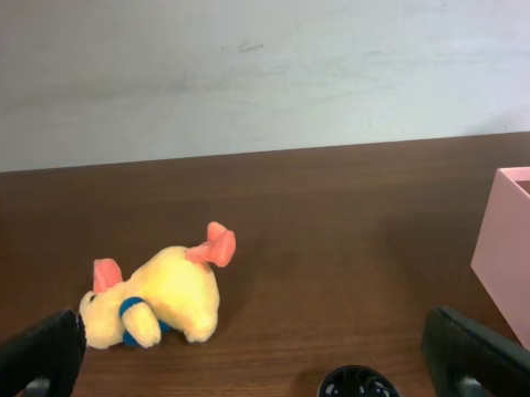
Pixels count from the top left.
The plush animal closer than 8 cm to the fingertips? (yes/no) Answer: No.
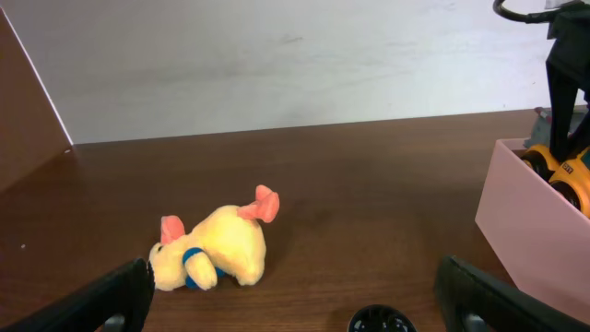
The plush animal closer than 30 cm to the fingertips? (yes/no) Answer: Yes.
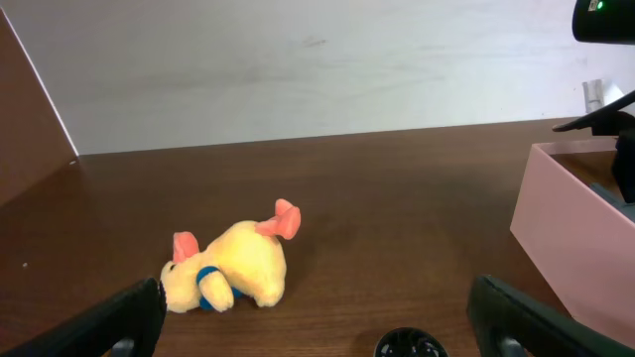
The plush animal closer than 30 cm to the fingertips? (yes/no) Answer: Yes.
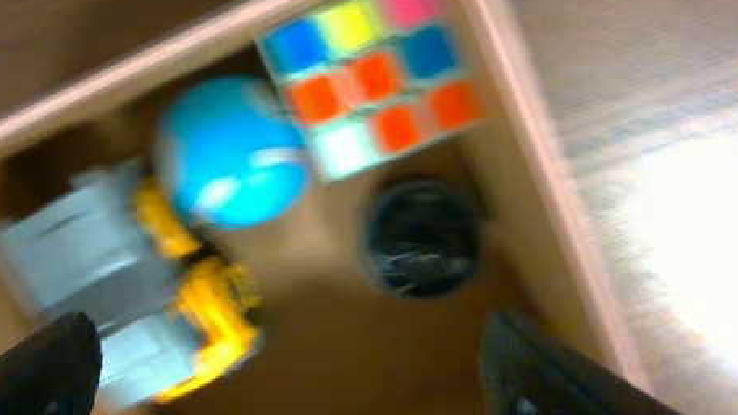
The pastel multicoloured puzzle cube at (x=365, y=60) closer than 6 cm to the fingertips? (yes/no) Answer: No.
